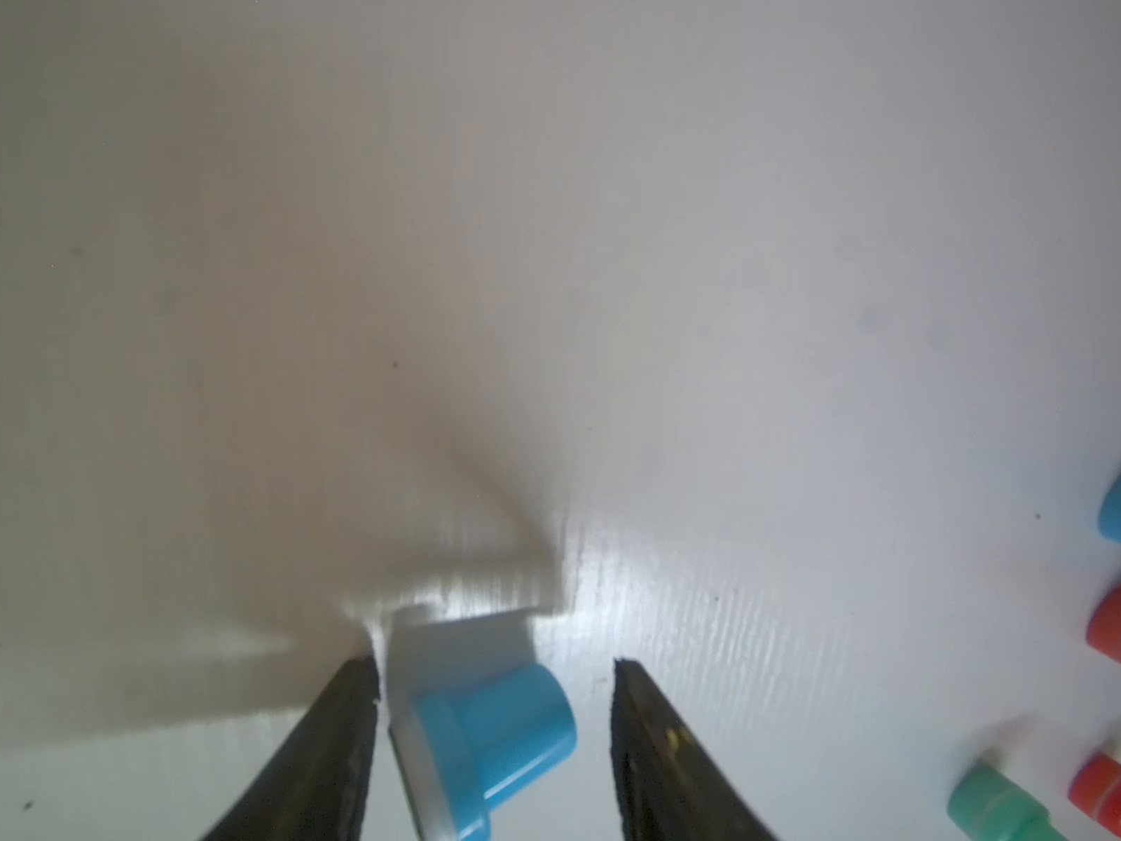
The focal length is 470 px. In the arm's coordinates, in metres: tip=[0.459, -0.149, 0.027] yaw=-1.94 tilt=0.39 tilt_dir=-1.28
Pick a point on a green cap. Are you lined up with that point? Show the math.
Green cap: at (993, 810)
Where the gripper would land: (492, 684)
Error right in the image ~ 0.192 m
Error up in the image ~ -0.100 m
Image right, in the arm's axes = (cos(yaw), sin(yaw)) = (cos(-1.94), sin(-1.94)) = (-0.361, -0.933)
Image up, in the arm's axes = (-sin(yaw), cos(yaw)) = (0.933, -0.361)
Move = error right * image right + error up * image up = 0.192 * (-0.361, -0.933) + (-0.100) * (0.933, -0.361) = (-0.163, -0.143) m
New position = tip + move = (0.459, -0.149) + (-0.163, -0.143) = (0.296, -0.292) m
Distance to move = sqrt((-0.163)**2 + (-0.143)**2) = 0.217 m
Lined up (within 0.02 m)? 0.217 >= 0.02, so no
